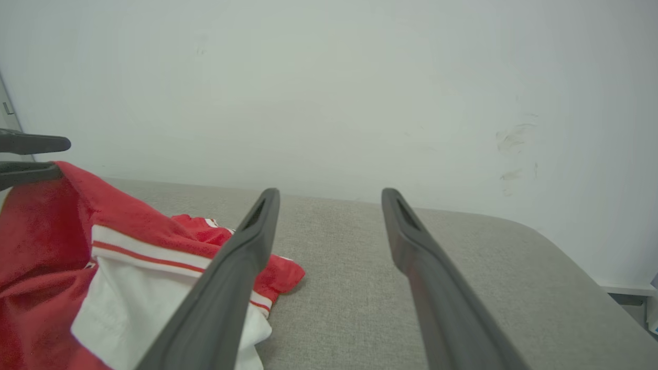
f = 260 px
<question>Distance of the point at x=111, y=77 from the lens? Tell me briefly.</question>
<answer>Its depth is about 62.5 cm.</answer>
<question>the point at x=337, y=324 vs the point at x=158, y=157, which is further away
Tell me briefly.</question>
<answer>The point at x=158, y=157 is the farther one.</answer>
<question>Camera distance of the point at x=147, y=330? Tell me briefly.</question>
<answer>It's about 15.5 cm away.</answer>
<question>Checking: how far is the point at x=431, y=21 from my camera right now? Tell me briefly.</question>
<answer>50.4 cm.</answer>
